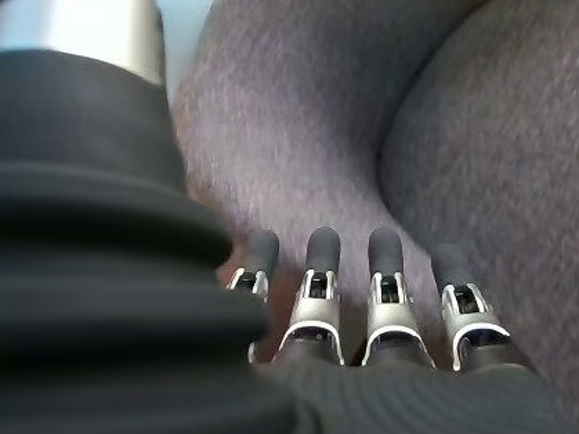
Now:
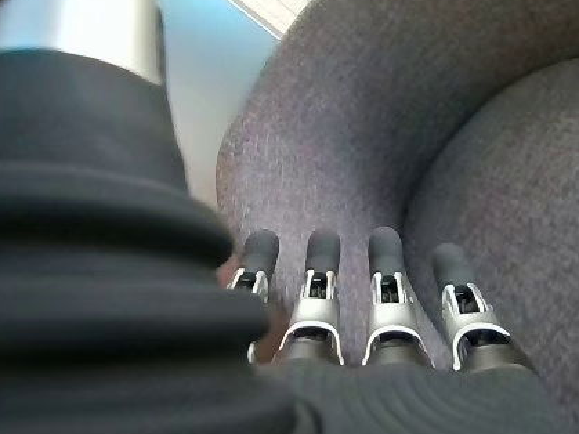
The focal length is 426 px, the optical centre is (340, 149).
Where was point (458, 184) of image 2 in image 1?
[433, 117]
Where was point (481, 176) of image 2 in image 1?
[457, 104]
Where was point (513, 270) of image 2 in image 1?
[506, 187]
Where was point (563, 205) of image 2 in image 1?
[550, 113]
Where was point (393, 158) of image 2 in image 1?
[361, 101]
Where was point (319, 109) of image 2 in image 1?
[278, 56]
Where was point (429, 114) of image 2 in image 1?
[393, 51]
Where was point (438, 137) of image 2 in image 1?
[404, 75]
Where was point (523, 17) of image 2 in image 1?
out of view
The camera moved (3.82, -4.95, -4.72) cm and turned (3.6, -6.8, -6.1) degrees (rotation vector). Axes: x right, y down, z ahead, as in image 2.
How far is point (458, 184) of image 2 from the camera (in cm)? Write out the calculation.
In image 1: (433, 117)
Lens distortion: small
Corrected for the turn = (433, 117) rotated by (-3.6, 6.8, 6.1) degrees = (489, 156)
Parallax in x = 489 - 458 = 31 px
Pixels from centre = 489 - 340 = 149 px
Depth = (focal length × move right - pixels from centre × move ahead) / parallax = (426 × 3.82 - 149 × (-4.72)) / 31 = (1627.32 - (-703.28)) / 31 = 2330.6 / 31 = 75.2 cm
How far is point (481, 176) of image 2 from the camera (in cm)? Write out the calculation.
In image 1: (457, 104)
Lens distortion: small
Corrected for the turn = (457, 104) rotated by (-3.6, 6.8, 6.1) degrees = (516, 145)
Parallax in x = 516 - 481 = 35 px
Pixels from centre = 516 - 340 = 176 px
Depth = (focal length × move right - pixels from centre × move ahead) / parallax = (426 × 3.82 - 176 × (-4.72)) / 35 = (1627.32 - (-830.72)) / 35 = 2458.04 / 35 = 70.2 cm
